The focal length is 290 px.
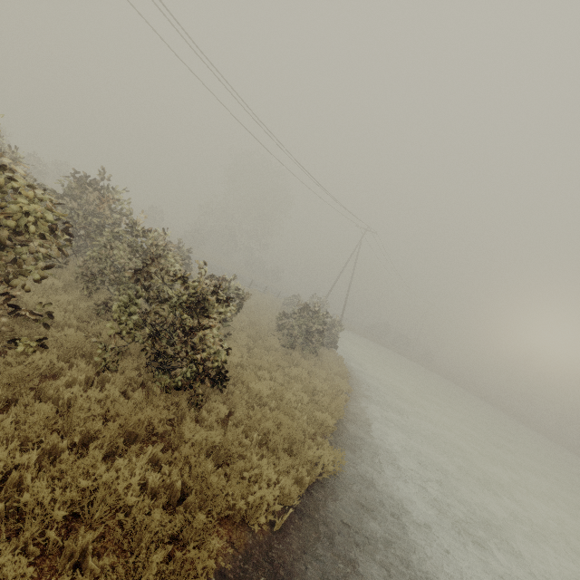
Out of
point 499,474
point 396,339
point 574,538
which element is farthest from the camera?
point 396,339

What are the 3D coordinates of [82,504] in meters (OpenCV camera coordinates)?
(-2.42, 2.50, 3.38)

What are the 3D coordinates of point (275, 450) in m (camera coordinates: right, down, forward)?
(-0.32, 3.49, 6.30)

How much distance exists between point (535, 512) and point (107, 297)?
18417mm

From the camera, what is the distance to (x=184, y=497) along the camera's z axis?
179 inches

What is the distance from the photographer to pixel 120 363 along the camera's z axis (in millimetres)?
6258

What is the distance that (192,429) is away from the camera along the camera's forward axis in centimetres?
532

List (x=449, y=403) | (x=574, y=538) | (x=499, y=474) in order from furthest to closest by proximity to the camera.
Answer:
(x=449, y=403) → (x=499, y=474) → (x=574, y=538)

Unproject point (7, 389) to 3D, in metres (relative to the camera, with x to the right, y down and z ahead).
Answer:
(-4.37, 1.54, 4.49)

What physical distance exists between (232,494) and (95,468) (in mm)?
2128

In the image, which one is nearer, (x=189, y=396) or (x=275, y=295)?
(x=189, y=396)

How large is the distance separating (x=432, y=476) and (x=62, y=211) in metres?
15.3

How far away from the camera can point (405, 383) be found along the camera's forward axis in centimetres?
2606

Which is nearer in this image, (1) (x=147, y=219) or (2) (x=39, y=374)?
(2) (x=39, y=374)

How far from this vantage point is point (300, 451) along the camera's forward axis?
6590 millimetres

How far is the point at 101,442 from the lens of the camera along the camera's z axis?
4391 millimetres

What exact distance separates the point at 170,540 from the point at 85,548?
106cm

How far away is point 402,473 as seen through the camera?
30.1 ft

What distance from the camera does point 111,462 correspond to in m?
4.50

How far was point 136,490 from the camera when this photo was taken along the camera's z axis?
3975 millimetres

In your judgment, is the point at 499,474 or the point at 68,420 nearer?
the point at 68,420
